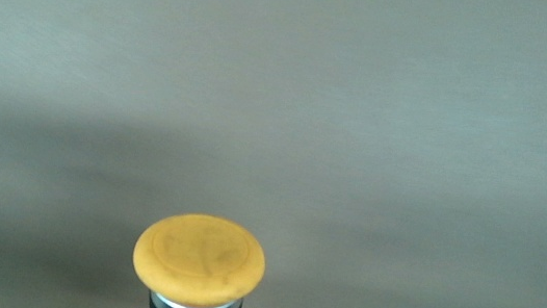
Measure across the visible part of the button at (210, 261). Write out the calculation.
Real span ≈ 4.0 cm
Edges: (133, 261), (264, 261)
Apparent span = 264 - 133 = 131 px
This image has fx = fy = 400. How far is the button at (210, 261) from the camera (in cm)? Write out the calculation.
Depth = focal length · real span / apparent span = 400 · 4.0 / 131 = 12.2 cm
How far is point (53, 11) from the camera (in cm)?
24.9
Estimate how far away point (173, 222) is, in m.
0.14
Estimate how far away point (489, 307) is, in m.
0.25
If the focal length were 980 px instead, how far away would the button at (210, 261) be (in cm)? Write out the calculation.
Depth = focal length · real span / apparent span = 980 · 4.0 / 131 = 29.9 cm
